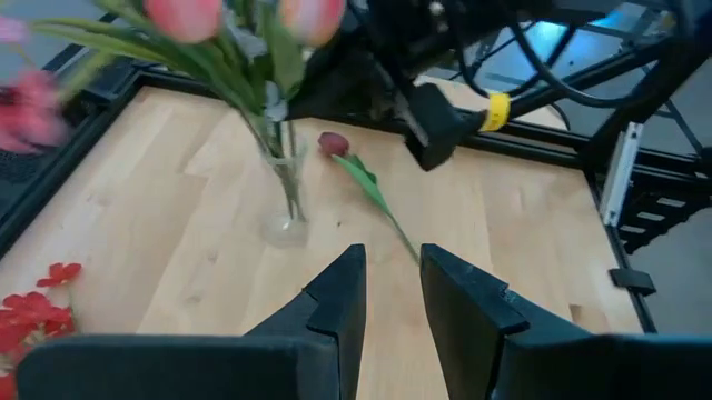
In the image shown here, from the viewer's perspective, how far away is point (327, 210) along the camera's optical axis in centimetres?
46.9

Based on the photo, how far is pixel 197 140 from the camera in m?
0.505

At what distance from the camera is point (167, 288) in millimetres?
375

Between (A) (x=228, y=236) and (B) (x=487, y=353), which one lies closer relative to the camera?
(B) (x=487, y=353)

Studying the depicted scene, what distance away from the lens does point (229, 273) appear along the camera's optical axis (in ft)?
1.301

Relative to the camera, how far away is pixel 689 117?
244.8 cm

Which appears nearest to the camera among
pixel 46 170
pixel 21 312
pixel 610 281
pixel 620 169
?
pixel 21 312

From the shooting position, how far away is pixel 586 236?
514 mm

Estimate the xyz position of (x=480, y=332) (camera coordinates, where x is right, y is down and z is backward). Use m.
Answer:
(0.022, 0.024, -0.066)

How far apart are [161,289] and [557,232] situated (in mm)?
510

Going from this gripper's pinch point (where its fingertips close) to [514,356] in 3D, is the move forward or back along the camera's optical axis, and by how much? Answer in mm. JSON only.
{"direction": "back", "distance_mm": 56}

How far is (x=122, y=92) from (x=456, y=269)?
588 mm

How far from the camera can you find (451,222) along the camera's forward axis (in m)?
0.490

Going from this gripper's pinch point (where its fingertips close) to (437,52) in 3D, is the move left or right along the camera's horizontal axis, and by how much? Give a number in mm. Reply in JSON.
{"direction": "right", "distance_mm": 44}

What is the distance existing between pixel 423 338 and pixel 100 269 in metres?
0.350

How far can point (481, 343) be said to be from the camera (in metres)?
0.066

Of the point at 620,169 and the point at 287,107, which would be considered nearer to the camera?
the point at 287,107

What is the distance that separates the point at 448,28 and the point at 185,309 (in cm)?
35.1

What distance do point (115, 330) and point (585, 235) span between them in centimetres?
59.2

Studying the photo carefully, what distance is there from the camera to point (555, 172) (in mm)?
587

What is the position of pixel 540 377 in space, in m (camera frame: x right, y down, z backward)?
(0.024, 0.023, -0.048)

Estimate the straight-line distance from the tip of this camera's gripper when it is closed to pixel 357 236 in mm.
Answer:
344

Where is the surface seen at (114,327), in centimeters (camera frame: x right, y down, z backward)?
(-23.7, 12.0, -34.5)

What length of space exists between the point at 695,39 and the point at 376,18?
17.28 inches

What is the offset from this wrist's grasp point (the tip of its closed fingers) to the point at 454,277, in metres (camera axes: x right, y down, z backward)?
(0.011, -0.003, 0.029)

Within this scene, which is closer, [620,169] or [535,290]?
[535,290]

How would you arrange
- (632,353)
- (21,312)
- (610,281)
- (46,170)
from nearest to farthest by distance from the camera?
(632,353)
(21,312)
(46,170)
(610,281)
